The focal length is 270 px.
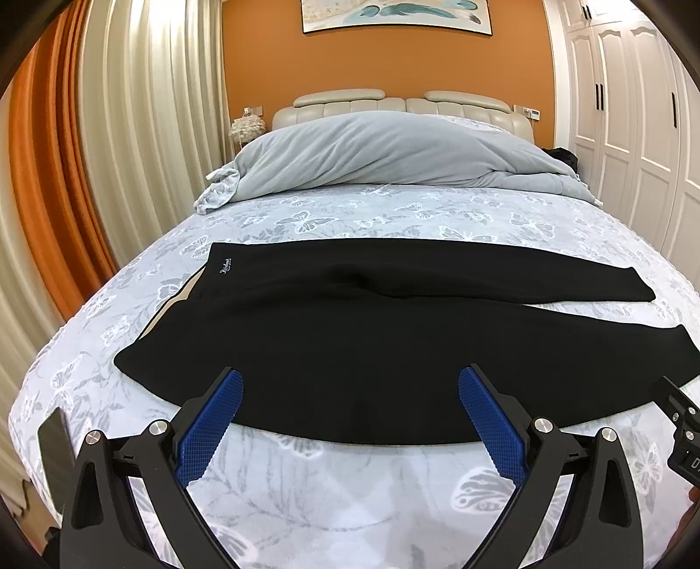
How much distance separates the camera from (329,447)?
204 mm

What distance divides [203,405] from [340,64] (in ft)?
7.174

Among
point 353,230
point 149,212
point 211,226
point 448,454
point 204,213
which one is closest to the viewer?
point 448,454

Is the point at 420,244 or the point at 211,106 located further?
the point at 211,106

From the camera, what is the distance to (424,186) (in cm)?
87.8

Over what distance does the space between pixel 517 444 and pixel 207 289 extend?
0.445 metres

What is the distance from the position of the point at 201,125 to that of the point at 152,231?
90.6 centimetres

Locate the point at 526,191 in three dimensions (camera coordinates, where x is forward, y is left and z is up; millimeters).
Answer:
(881, -708, 418)

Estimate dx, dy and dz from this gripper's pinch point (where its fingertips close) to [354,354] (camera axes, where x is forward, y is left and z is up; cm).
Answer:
(14.5, -0.3, -2.7)

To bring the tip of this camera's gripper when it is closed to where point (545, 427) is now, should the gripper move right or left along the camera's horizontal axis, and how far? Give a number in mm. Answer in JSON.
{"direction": "right", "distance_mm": 62}

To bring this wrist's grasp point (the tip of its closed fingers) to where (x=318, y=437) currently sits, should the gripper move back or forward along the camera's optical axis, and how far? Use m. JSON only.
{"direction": "forward", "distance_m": 0.075}

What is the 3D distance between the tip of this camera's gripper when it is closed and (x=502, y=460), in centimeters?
8.3

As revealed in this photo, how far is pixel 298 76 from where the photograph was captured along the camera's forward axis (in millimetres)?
1531

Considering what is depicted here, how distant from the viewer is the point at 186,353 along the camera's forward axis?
0.914ft

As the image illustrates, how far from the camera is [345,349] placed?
0.282m

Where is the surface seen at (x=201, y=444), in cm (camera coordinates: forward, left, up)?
(7.1, 5.0, -5.1)

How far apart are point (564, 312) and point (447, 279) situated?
0.632 feet

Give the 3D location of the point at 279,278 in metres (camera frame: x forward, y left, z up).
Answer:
(0.358, 0.097, 0.021)

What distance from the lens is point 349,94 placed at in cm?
148.7

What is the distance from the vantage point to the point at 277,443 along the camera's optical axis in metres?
0.207

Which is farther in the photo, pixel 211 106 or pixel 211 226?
pixel 211 106

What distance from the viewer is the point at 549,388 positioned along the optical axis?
21.1 cm

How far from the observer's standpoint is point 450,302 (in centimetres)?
32.7

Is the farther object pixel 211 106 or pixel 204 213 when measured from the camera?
pixel 211 106

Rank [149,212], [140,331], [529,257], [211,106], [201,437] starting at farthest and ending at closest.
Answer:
1. [211,106]
2. [149,212]
3. [529,257]
4. [140,331]
5. [201,437]

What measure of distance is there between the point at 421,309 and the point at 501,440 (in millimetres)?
255

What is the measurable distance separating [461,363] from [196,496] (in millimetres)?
282
